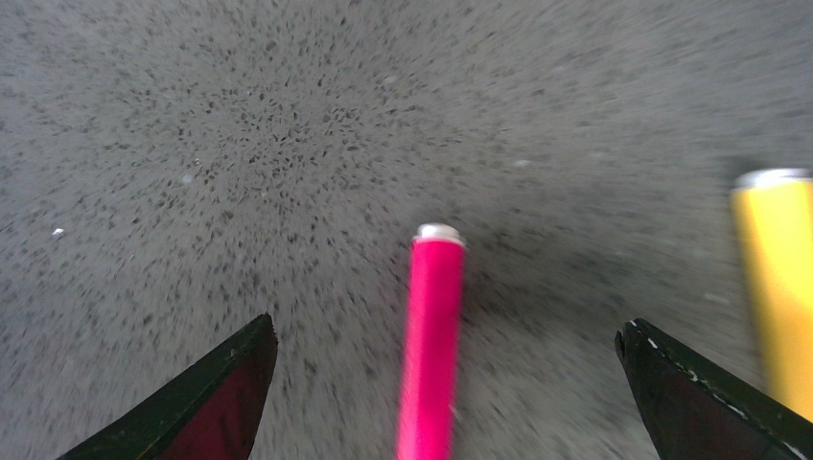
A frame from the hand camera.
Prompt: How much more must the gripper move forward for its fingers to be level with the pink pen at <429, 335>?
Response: ~1.9 centimeters

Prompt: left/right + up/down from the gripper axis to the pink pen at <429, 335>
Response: Left: 0.2 centimeters and down: 2.2 centimeters

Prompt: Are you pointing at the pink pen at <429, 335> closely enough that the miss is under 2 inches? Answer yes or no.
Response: Yes

